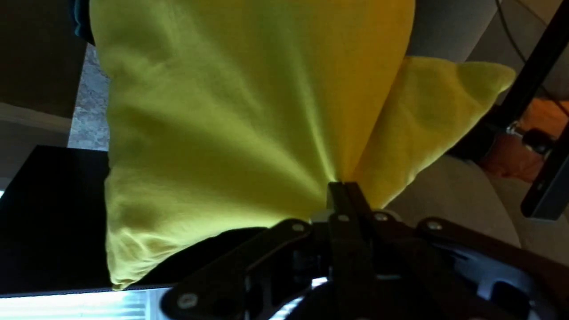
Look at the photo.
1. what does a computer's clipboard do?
it temporarily holds stuff you've copied or cut so you can paste it somewhere else.
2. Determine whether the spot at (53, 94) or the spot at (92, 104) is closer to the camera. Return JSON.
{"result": "spot at (92, 104)"}
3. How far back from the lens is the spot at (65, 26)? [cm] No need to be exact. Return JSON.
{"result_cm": 108}
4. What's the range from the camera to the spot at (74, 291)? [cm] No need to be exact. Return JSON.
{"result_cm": 37}
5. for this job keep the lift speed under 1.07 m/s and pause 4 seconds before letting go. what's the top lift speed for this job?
the lift speed has to stay under 1.07 m/s.
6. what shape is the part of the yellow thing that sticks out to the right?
it's roughly a triangle with a rounded tip.
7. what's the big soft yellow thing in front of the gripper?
a pillow or cushion
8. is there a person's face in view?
no, there isn't
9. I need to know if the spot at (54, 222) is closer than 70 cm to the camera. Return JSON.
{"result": true}
